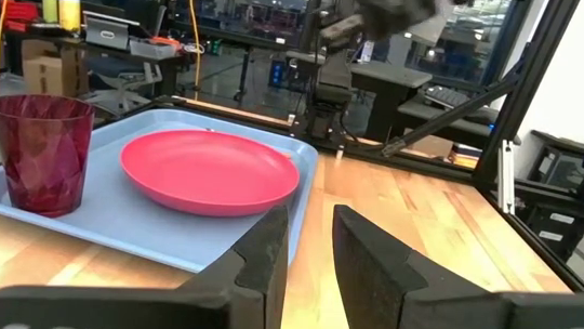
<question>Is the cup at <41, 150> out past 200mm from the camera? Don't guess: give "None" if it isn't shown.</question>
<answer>yes</answer>
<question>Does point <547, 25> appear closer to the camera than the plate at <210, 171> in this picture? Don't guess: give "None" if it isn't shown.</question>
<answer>no</answer>
